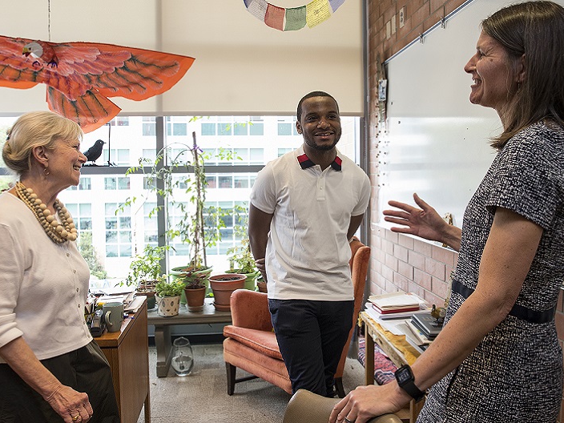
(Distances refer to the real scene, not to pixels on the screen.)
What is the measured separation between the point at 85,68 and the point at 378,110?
6.90 ft

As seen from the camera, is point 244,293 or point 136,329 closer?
point 136,329

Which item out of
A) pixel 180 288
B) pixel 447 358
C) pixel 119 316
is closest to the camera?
pixel 447 358

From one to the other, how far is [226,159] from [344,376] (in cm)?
198

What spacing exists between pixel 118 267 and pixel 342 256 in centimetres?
283

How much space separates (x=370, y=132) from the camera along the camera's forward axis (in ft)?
14.1

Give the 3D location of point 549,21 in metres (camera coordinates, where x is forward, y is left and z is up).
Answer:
(0.98, -0.49, 0.35)

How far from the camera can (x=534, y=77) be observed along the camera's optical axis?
984mm

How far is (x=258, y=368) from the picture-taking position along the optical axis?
320 cm

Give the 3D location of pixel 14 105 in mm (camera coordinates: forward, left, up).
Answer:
(4149, 2003, 797)

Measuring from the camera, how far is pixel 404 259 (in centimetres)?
355

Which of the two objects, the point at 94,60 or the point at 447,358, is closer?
the point at 447,358

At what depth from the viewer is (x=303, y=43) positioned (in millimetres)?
4263

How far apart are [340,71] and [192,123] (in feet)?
4.21

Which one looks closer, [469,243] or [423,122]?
[469,243]

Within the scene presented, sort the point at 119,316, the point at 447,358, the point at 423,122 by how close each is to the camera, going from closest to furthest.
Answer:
the point at 447,358 < the point at 119,316 < the point at 423,122

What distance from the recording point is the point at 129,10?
418cm

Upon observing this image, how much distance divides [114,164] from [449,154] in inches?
111

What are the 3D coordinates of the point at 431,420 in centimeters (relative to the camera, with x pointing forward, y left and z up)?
(113, -31, -43)

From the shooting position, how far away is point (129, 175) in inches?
178

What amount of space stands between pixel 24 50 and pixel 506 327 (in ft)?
7.48

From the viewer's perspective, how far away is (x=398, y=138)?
11.7ft

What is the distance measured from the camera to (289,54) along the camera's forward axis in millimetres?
4261
